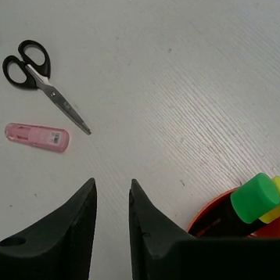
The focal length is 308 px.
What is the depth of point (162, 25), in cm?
38.3
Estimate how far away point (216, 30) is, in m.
0.368
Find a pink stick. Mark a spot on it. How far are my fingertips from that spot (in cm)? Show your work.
Where the fingertips would meet: pixel (112, 185), depth ≈ 14.9 cm
Pink stick: pixel (37, 137), depth ≈ 37.4 cm
Forward = object depth - fingertip depth = 37.4 - 14.9 = 22.5 cm
Right of the fingertips ≈ -10.1 cm
Down from the fingertips ≈ -3.4 cm
Total distance = √(forward² + right² + down²) = √(22.5² + (-10.1)² + (-3.4)²) = 24.9 cm
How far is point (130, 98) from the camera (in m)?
0.374
